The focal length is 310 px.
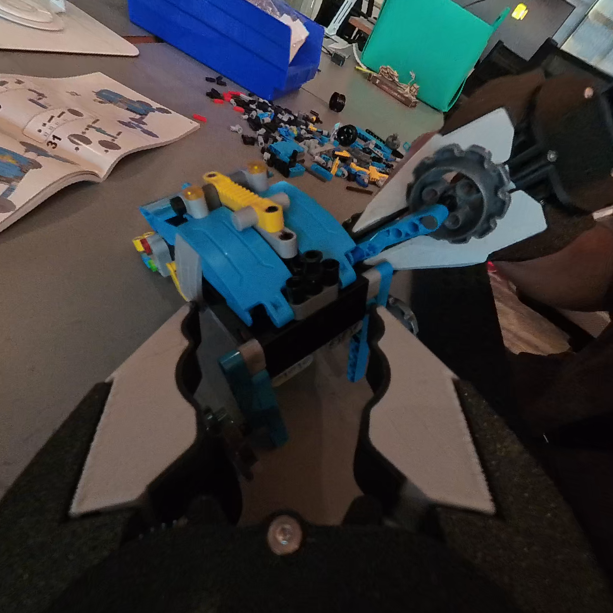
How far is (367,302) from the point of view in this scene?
145mm

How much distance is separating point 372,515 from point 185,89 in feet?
1.81

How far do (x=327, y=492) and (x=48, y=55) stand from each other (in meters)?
0.53

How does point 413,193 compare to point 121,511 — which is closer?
point 121,511

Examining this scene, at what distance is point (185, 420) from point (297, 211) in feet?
0.33

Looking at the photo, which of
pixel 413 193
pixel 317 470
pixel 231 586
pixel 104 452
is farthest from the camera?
pixel 317 470

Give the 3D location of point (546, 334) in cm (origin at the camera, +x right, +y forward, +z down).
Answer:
(46.1, 63.0, 5.8)

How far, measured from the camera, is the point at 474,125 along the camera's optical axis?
0.17m

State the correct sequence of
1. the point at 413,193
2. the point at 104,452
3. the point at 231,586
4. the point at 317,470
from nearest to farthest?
1. the point at 231,586
2. the point at 104,452
3. the point at 413,193
4. the point at 317,470

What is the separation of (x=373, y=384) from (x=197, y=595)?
0.265 ft

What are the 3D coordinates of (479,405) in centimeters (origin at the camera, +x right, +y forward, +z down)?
(4.5, 8.2, 2.6)

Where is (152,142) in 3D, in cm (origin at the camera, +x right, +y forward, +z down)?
(-15.3, 31.5, -16.1)

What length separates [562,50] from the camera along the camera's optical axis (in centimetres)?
122.4

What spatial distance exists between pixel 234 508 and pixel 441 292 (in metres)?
0.28

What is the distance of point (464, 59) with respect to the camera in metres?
1.25

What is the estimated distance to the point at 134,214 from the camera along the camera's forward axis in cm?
25.0

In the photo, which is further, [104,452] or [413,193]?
[413,193]

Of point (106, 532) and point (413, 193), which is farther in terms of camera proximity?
point (413, 193)

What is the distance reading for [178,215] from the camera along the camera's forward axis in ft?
0.47

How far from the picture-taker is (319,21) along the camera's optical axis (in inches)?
105.94

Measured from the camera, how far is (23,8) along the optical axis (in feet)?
1.25

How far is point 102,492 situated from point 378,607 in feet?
0.17

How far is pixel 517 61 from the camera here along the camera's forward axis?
2.67m
